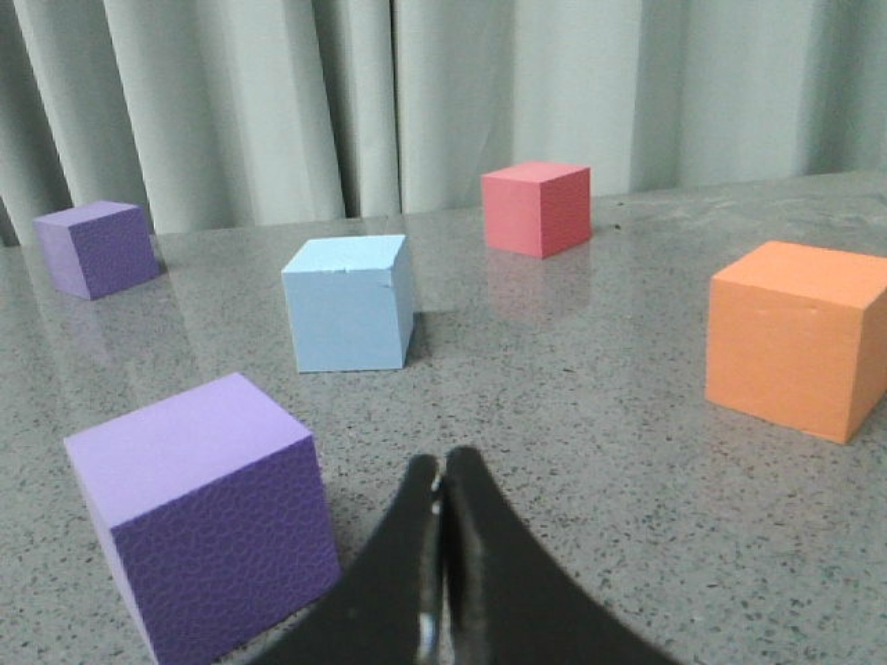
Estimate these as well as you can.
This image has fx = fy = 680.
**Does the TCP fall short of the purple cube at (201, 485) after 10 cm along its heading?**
No

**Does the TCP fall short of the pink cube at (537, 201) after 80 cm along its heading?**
No

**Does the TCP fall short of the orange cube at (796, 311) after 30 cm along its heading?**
No

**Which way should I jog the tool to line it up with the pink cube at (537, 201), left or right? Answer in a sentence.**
To center on the pink cube at (537, 201), the arm must translate right.

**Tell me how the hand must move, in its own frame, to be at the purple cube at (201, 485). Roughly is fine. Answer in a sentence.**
In gripper coordinates, the offset from the fingertips to the purple cube at (201, 485) is 7 cm left, 4 cm down and 7 cm forward.

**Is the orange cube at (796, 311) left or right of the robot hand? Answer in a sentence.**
Relative to the end effector, the orange cube at (796, 311) falls on the right.

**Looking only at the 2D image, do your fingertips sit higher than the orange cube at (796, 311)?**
No.

